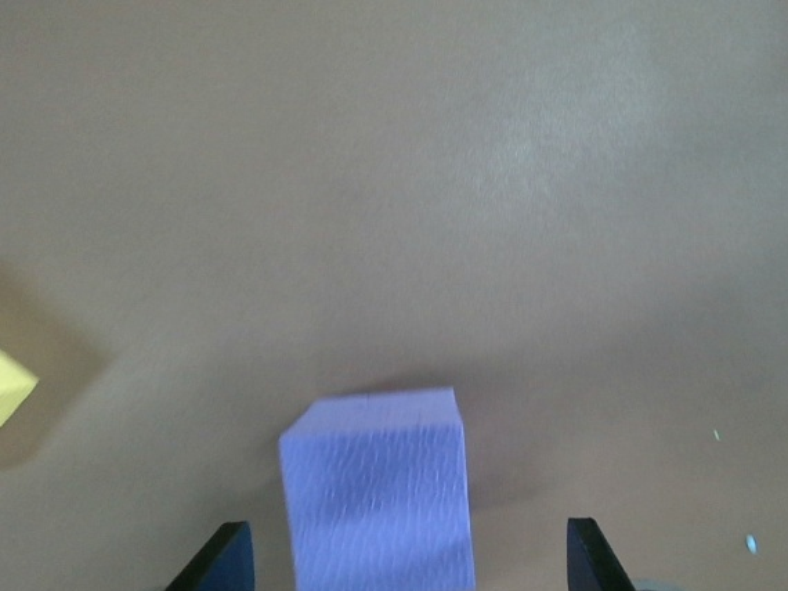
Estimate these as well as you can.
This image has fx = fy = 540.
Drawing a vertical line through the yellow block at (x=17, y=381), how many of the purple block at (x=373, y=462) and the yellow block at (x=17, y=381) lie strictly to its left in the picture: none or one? none
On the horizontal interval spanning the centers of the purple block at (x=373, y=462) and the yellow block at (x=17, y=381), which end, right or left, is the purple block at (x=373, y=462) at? right
